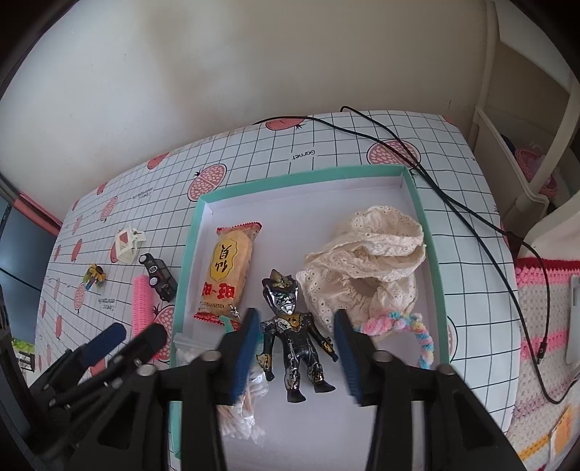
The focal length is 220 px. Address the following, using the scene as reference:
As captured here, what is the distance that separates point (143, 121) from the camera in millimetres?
368

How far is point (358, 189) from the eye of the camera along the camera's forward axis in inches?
8.65

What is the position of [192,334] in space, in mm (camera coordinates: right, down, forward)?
(-105, 82, 203)

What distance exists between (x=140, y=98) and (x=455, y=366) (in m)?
0.669

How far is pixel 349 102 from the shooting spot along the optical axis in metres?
0.328

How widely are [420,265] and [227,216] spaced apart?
21.0 centimetres

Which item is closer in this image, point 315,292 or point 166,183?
point 315,292

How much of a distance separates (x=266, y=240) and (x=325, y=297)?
9.0 centimetres

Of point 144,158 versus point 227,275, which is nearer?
point 227,275

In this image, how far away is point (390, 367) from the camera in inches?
2.66

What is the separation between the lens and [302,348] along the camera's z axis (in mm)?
148

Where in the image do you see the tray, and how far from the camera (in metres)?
(431, 254), 0.153 metres

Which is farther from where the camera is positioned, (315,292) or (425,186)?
(425,186)

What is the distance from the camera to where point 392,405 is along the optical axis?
50mm

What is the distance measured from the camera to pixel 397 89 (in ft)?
0.914

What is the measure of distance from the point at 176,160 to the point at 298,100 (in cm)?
25.6

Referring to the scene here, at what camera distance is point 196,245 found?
0.229 meters

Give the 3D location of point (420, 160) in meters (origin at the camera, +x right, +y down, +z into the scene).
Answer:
(0.152, -0.115, 0.221)
